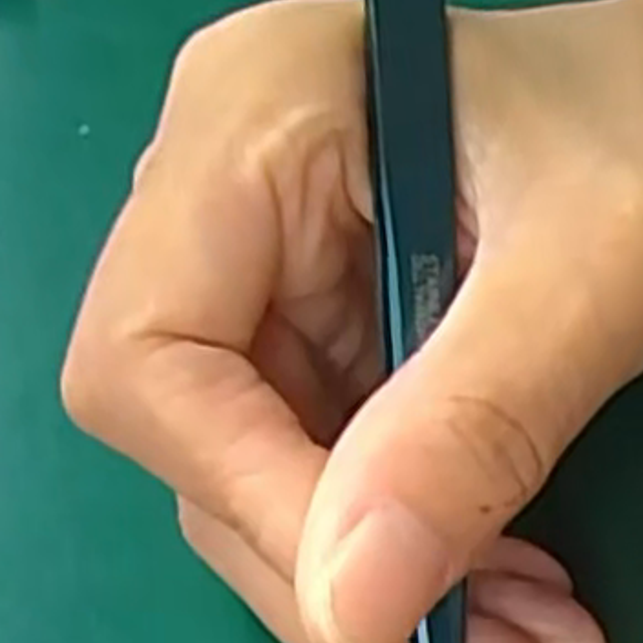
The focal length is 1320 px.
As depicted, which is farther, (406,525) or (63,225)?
(63,225)

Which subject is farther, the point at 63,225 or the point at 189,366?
the point at 63,225

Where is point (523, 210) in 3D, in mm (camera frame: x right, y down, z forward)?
(24, -13, 158)

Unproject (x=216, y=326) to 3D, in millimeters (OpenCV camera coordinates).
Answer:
(-12, 1, 150)

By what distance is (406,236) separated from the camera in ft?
0.527

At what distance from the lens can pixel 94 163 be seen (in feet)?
0.859

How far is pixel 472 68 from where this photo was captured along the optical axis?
0.167m

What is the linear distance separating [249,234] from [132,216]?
0.013 m

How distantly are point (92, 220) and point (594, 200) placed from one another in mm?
123

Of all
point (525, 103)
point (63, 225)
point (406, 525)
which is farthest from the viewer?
point (63, 225)

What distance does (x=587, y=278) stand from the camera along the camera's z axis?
0.492ft

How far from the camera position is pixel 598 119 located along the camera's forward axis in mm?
165

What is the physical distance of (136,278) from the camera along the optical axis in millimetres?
148

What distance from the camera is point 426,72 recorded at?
0.167 m

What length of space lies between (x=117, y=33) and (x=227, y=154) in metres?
0.154

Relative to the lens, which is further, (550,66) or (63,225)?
(63,225)

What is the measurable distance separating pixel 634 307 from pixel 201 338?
49 mm

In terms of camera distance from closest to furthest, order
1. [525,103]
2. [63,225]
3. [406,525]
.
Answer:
[406,525], [525,103], [63,225]

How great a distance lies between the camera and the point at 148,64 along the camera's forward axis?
0.963ft

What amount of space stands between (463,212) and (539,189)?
0.035 feet

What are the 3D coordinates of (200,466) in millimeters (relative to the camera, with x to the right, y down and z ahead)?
(-13, 16, 146)

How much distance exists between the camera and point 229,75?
6.19 inches
